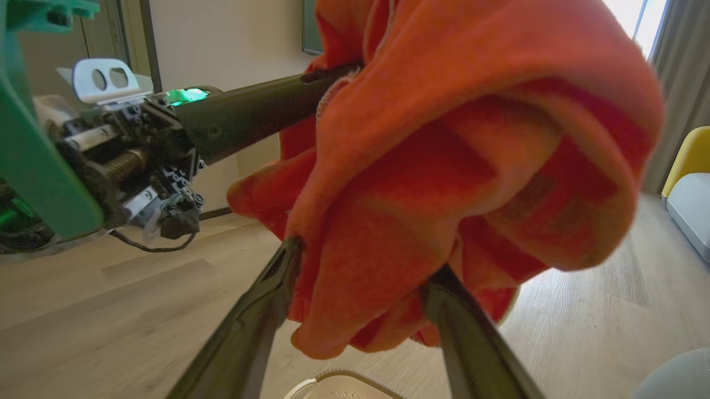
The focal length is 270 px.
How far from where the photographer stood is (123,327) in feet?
2.425

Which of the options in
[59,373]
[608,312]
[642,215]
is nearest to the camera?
[59,373]

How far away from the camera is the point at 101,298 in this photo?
82.5 cm

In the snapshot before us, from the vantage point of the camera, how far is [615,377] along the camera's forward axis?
65.9 centimetres

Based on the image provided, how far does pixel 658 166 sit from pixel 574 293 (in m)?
2.412

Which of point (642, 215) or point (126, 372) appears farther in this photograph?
point (642, 215)

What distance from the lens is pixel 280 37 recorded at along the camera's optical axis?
4.765ft

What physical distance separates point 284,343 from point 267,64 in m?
1.334

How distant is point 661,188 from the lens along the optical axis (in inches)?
89.71

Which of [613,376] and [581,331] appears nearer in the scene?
[613,376]

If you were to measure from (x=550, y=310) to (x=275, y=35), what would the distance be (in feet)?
5.603

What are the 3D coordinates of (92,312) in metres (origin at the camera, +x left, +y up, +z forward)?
(0.760, -0.332, 0.771)

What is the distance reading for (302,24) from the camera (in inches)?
59.04

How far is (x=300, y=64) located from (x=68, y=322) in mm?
1457

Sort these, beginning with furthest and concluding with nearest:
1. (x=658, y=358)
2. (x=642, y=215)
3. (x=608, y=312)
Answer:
(x=642, y=215)
(x=608, y=312)
(x=658, y=358)

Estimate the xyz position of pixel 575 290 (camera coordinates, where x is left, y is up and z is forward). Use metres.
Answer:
(-0.812, -0.337, 0.988)

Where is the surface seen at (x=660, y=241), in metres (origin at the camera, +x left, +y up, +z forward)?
(-1.633, -0.226, 1.392)

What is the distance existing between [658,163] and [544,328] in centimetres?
266.6

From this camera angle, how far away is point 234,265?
1.047 meters

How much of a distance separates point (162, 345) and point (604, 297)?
4.666 ft

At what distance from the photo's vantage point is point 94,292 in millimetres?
845

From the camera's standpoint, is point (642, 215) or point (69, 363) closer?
point (69, 363)

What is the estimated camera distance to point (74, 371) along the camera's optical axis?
0.607 m
